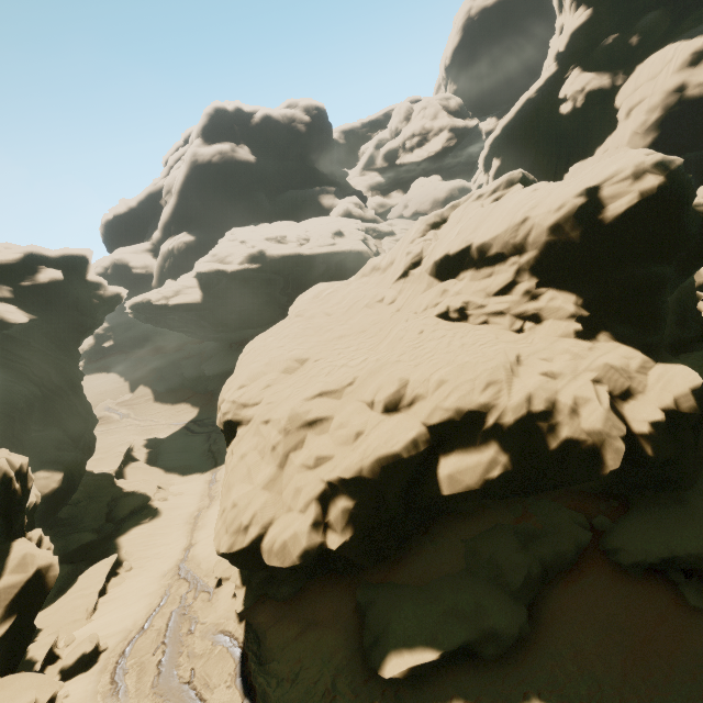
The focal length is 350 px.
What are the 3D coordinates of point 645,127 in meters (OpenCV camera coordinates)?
(24.20, -18.41, 28.95)

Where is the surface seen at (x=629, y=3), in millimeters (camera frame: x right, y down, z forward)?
(26068, -32546, 32906)

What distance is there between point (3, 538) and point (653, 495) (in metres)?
21.7

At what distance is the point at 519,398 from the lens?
1048cm

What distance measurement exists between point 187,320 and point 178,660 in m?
42.5

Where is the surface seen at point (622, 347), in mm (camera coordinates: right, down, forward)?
(8786, -125, 11406)

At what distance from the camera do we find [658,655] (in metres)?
8.73

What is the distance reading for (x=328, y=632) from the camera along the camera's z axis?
1105 centimetres

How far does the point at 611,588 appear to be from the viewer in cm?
984

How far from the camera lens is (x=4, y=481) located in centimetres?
1235

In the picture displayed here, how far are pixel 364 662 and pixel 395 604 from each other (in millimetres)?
1702

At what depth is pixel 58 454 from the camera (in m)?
23.0

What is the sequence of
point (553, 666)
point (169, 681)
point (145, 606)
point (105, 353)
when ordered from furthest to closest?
point (105, 353) → point (145, 606) → point (169, 681) → point (553, 666)

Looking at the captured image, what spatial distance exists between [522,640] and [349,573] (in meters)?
5.14

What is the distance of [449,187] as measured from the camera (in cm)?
7756

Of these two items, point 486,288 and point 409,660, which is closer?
point 409,660

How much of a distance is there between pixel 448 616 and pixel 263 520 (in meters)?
6.22

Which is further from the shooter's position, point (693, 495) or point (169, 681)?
point (169, 681)

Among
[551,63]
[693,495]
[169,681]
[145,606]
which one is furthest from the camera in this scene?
[551,63]

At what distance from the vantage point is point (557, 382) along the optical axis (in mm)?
10797

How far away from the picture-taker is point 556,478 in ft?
32.1

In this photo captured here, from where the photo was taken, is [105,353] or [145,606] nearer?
[145,606]

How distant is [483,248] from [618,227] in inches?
186
